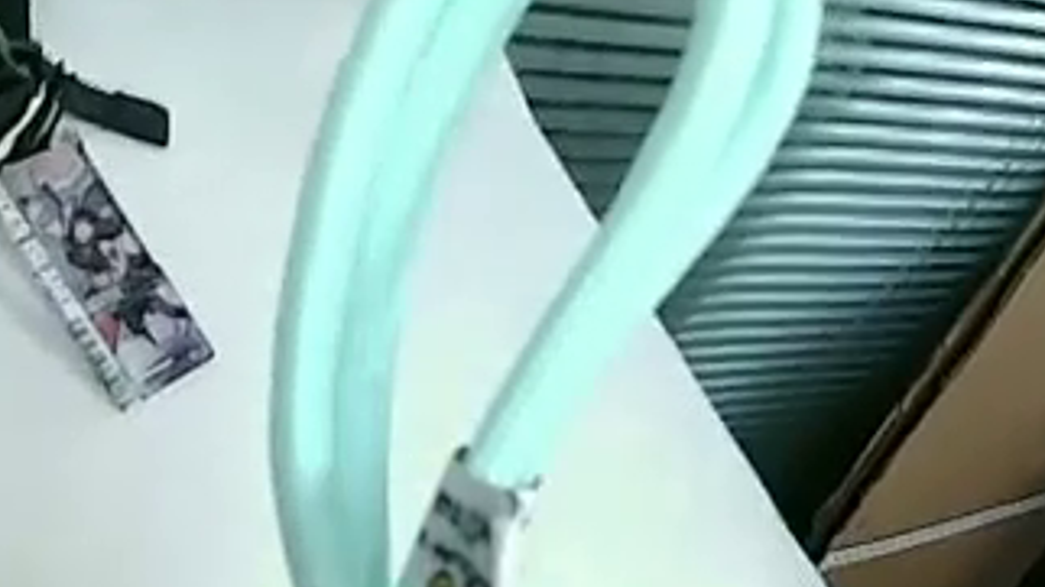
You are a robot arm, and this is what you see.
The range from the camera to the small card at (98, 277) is 52.4 centimetres.
